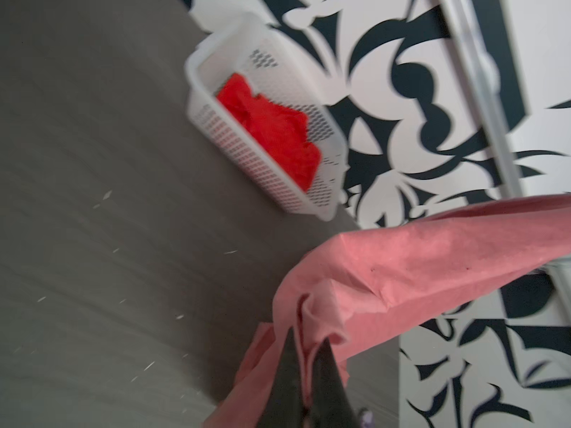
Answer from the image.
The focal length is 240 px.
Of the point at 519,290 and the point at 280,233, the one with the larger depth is the point at 519,290.
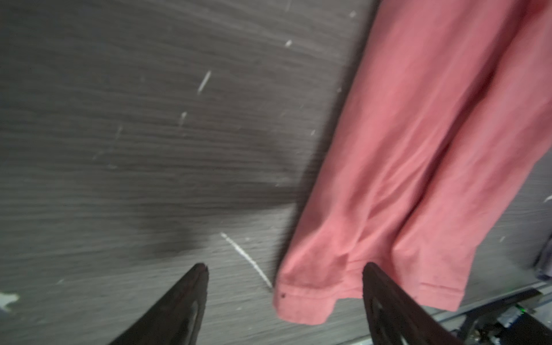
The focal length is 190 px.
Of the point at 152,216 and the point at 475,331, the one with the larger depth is the point at 475,331.
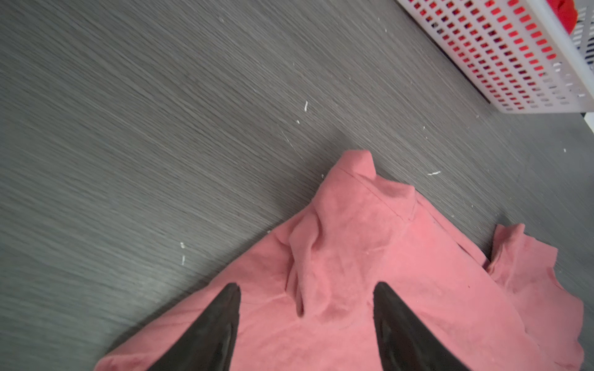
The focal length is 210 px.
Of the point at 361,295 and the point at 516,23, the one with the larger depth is the point at 516,23.
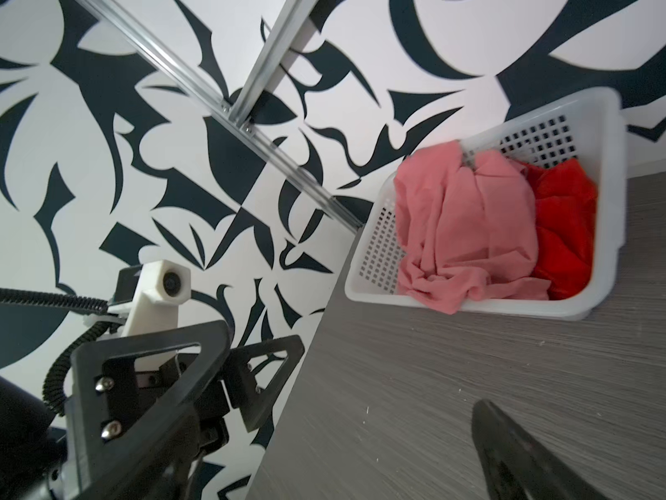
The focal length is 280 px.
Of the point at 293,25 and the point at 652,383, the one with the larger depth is the point at 293,25.
